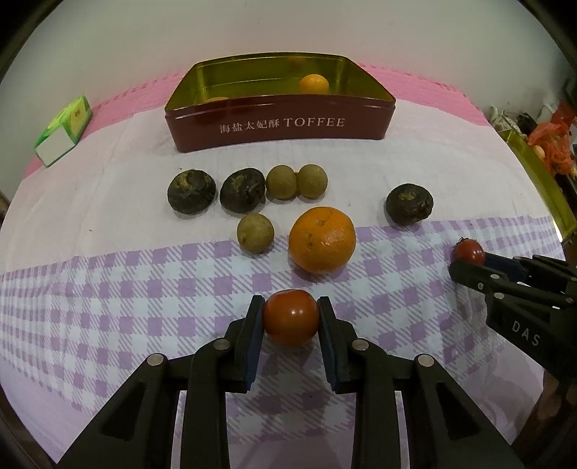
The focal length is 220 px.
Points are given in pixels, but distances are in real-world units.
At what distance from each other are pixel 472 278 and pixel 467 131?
13.81 inches

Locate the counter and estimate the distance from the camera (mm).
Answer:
(108, 202), 170 mm

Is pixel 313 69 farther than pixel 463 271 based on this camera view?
Yes

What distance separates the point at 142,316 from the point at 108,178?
175 mm

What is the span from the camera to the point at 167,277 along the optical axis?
0.141 m

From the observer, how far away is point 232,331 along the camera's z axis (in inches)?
3.59

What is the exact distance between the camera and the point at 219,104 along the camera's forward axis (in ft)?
0.532

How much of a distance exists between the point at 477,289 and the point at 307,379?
134 mm

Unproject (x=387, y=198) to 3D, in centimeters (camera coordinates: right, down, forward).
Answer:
(8.1, -3.8, 17.2)

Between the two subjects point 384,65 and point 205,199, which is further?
point 384,65

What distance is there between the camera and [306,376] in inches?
4.65

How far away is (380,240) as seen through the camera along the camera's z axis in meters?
0.162

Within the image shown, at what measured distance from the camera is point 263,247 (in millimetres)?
142

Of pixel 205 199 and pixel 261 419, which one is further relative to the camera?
pixel 205 199

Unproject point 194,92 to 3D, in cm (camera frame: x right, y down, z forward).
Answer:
(-13.9, -21.8, 24.8)

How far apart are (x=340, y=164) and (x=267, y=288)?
0.133 meters

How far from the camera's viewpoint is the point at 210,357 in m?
0.070

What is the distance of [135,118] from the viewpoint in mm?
244
